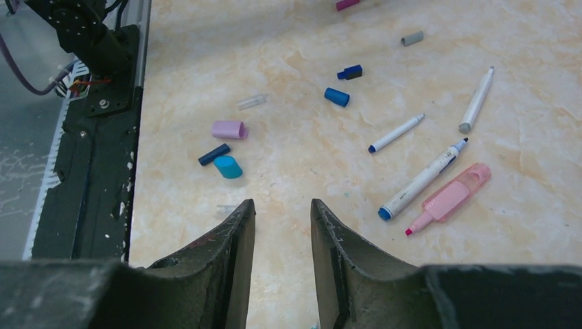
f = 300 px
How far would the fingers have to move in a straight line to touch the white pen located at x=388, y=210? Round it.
Around 7 in.

